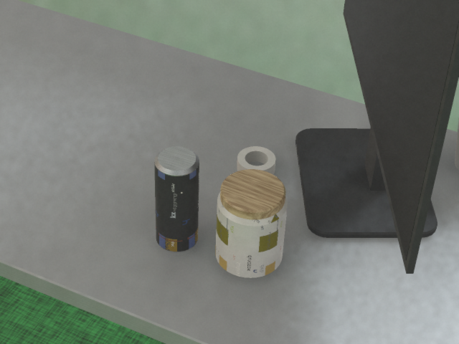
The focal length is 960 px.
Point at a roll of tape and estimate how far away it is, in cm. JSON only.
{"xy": [257, 157], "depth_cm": 133.0}
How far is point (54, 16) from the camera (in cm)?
160.6
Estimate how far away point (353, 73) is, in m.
1.80
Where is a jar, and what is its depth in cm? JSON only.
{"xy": [250, 223], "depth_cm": 110.1}
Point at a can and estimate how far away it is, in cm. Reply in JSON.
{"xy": [176, 198], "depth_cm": 113.1}
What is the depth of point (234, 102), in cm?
144.0
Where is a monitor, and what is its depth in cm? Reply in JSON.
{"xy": [401, 122], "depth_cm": 105.5}
